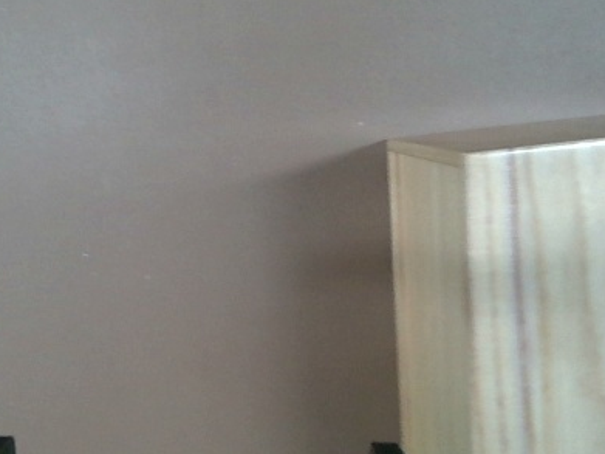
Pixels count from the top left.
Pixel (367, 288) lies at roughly 0.62 m from the camera.
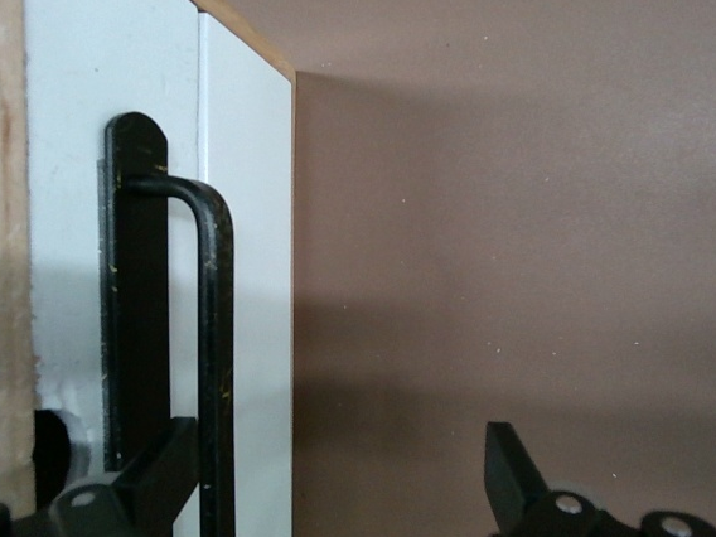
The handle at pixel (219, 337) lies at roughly 0.17 m from the camera.
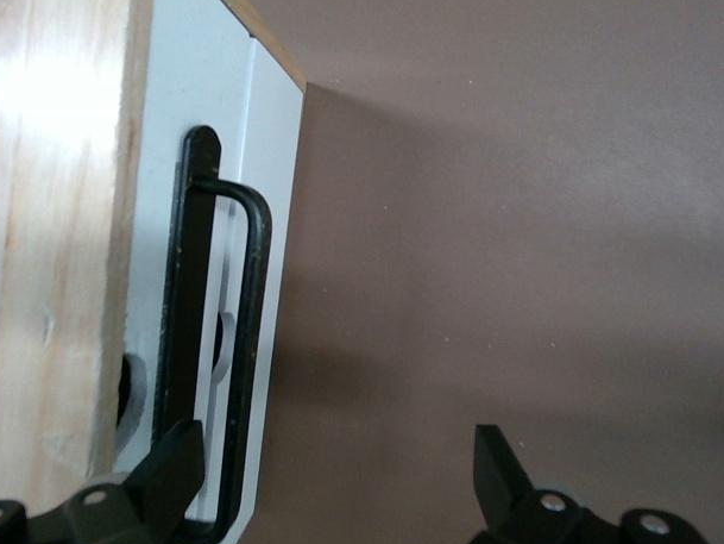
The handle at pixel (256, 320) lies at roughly 0.20 m from the camera.
